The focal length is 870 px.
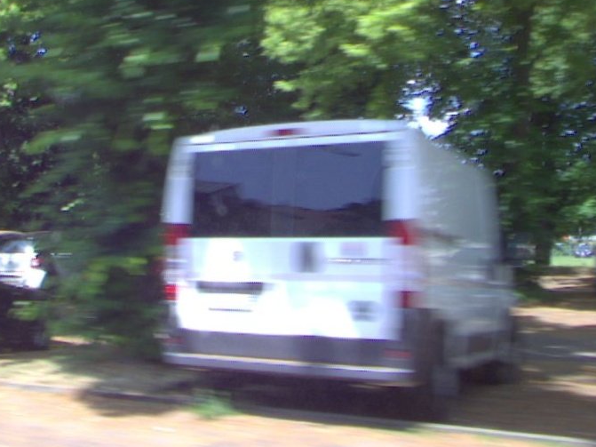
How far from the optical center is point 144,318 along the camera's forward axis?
326 inches

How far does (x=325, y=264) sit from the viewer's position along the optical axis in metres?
6.55

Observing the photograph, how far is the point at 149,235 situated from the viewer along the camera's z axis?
842 cm

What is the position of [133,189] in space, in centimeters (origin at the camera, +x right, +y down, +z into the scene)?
(-161, -32, 840)

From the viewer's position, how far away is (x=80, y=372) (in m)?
8.34

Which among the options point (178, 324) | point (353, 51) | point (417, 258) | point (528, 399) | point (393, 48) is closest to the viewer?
point (417, 258)

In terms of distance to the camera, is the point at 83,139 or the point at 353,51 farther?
the point at 353,51

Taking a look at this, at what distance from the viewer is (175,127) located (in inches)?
323

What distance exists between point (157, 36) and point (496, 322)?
14.0 ft

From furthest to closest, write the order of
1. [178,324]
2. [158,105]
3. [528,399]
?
[528,399], [158,105], [178,324]

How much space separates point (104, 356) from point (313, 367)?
4384mm

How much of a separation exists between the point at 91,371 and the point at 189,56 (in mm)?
3227

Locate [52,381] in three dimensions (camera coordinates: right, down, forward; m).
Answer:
(-2.30, 1.43, 7.94)

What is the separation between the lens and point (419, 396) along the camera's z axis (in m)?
6.80

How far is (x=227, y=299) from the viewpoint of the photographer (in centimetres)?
684

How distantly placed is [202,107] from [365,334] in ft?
8.08

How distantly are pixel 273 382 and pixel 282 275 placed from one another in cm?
128

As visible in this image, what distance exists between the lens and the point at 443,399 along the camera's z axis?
6987 mm

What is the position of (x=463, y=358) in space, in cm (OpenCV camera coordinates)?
(137, 112, 784)

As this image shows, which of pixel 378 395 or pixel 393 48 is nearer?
pixel 378 395

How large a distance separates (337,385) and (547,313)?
10605 millimetres

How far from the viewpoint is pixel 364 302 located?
642cm

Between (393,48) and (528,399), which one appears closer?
(528,399)
